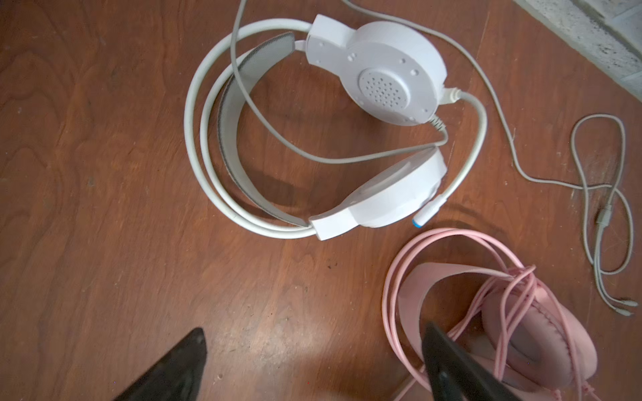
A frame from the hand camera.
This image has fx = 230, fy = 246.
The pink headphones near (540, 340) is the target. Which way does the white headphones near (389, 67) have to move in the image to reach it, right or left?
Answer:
Right
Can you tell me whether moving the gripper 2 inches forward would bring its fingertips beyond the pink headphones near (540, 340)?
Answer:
No
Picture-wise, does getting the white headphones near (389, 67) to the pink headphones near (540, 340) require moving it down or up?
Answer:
Down
